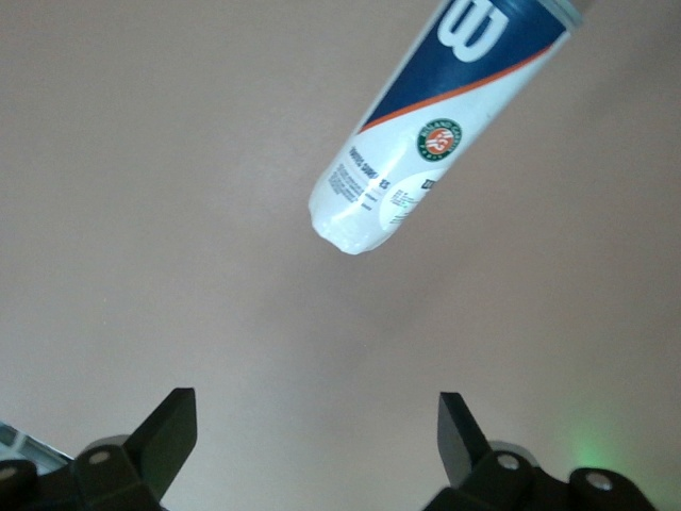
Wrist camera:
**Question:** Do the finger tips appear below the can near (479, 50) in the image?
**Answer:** yes

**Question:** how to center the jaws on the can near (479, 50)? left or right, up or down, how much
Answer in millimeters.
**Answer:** right by 86, then up by 173

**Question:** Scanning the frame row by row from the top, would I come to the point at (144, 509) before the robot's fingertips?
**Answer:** no

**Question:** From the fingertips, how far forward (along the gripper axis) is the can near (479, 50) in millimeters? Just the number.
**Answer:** 80

